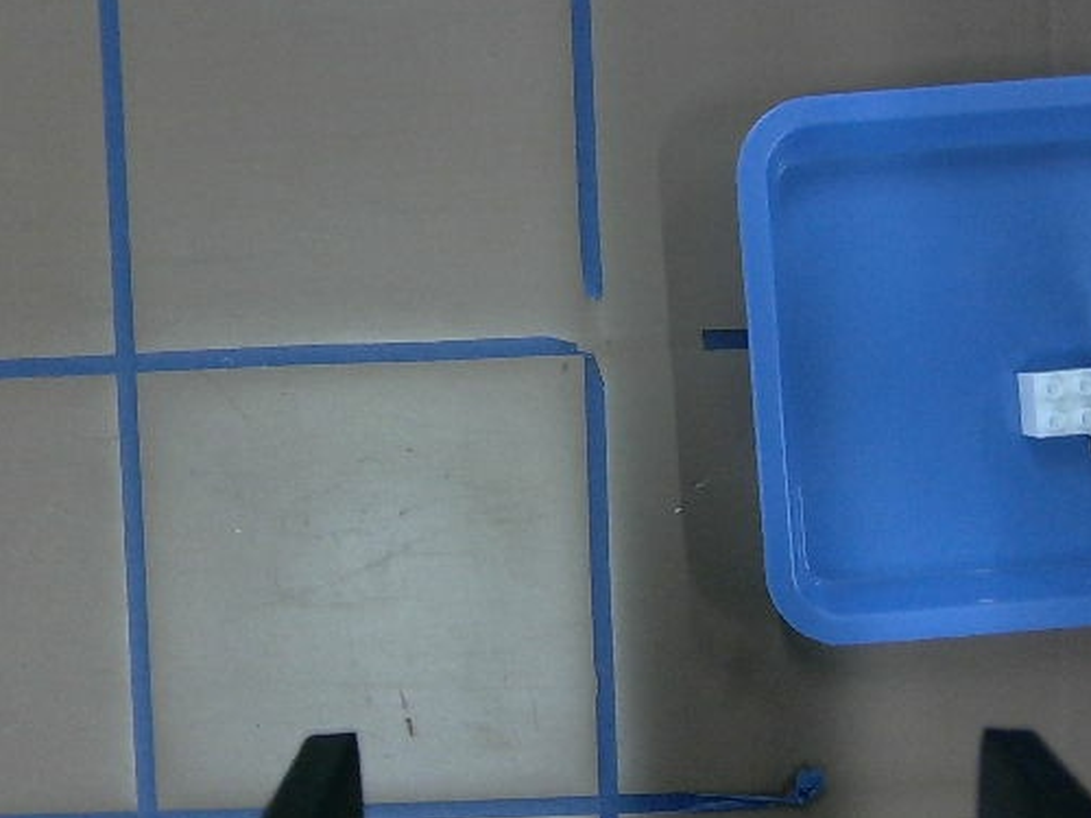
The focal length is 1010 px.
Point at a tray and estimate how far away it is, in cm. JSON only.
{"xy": [810, 592], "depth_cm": 50.0}
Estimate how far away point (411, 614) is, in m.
0.524
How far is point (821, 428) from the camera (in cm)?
52.0
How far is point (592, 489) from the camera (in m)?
0.522
